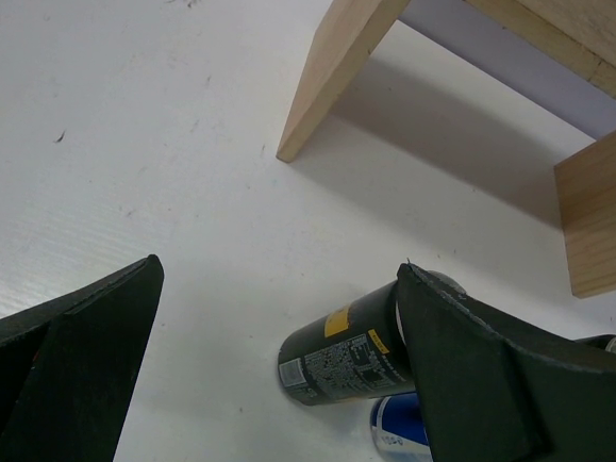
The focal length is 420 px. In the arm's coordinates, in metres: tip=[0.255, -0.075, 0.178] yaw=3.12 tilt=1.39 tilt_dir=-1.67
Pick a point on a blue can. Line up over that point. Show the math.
Blue can: pixel (398, 431)
Where the gripper would land: (183, 353)
Offset right in the image ≈ 0.147 m
Offset up in the image ≈ -0.046 m
Image right, in the arm's axes = (cos(yaw), sin(yaw)) = (cos(3.12), sin(3.12)) = (-1.000, 0.022)
Image up, in the arm's axes = (-sin(yaw), cos(yaw)) = (-0.022, -1.000)
Move = offset right × image right + offset up × image up = 0.147 × (-1.000, 0.022) + (-0.046) × (-0.022, -1.000) = (-0.146, 0.049) m
Goal = tip + move = (0.255, -0.075) + (-0.146, 0.049) = (0.109, -0.026) m
Distance to move = √((-0.146)² + 0.049²) = 0.154 m
Already lined up (within 0.02 m)? 0.154 ≥ 0.02, so no
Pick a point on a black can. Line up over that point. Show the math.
Black can: pixel (346, 357)
Where the gripper would land: (183, 353)
Offset right in the image ≈ 0.070 m
Offset up in the image ≈ -0.012 m
Image right, in the arm's axes = (cos(yaw), sin(yaw)) = (cos(3.12), sin(3.12)) = (-1.000, 0.022)
Image up, in the arm's axes = (-sin(yaw), cos(yaw)) = (-0.022, -1.000)
Move = offset right × image right + offset up × image up = 0.070 × (-1.000, 0.022) + (-0.012) × (-0.022, -1.000) = (-0.070, 0.014) m
Goal = tip + move = (0.255, -0.075) + (-0.070, 0.014) = (0.185, -0.061) m
Distance to move = √((-0.070)² + 0.014²) = 0.071 m
Already lined up (within 0.02 m)? 0.071 ≥ 0.02, so no
